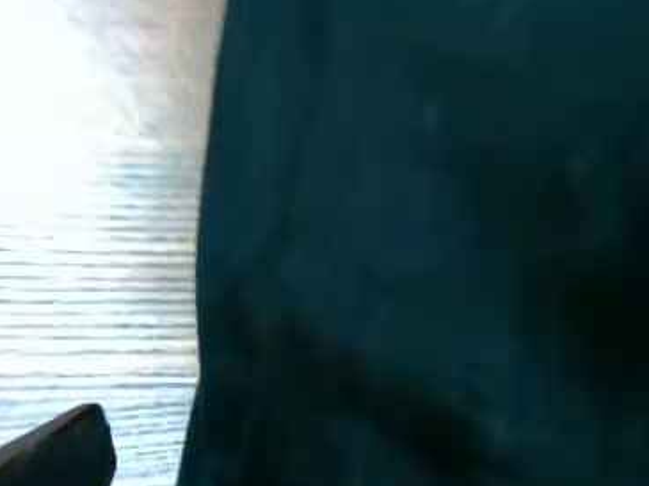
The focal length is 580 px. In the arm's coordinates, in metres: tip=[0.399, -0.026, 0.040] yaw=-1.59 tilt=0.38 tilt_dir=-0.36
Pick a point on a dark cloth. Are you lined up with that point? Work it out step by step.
Dark cloth: at (539, 228)
Spot straight below the gripper: (364, 343)
Gap right in the image ≈ 0.045 m
Gap up in the image ≈ 0.029 m
Image right, in the arm's axes = (cos(yaw), sin(yaw)) = (cos(-1.59), sin(-1.59)) = (-0.019, -1.000)
Image up, in the arm's axes = (-sin(yaw), cos(yaw)) = (1.000, -0.019)
Move = gap right · image right + gap up · image up = 0.045 · (-0.019, -1.000) + 0.029 · (1.000, -0.019) = (0.028, -0.046) m
Target = tip + move = (0.399, -0.026) + (0.028, -0.046) = (0.427, -0.072) m
Distance to move = √(0.028² + (-0.046)²) = 0.054 m
Lined up (within 0.02 m)? 0.054 ≥ 0.02, so no
